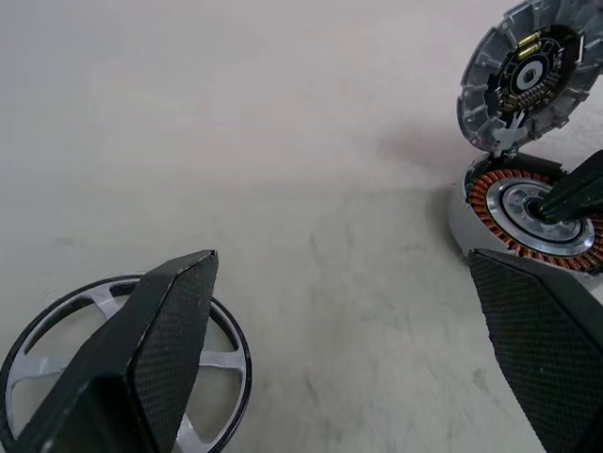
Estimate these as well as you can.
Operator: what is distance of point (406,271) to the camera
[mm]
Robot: 212 millimetres.
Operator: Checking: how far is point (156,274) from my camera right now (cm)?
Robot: 7.6 centimetres.
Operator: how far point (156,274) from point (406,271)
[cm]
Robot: 16.3 centimetres.
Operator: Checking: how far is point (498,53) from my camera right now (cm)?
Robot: 20.1 centimetres.
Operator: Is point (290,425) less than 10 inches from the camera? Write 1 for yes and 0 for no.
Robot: 1
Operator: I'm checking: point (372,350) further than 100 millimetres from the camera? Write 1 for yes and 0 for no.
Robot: 1
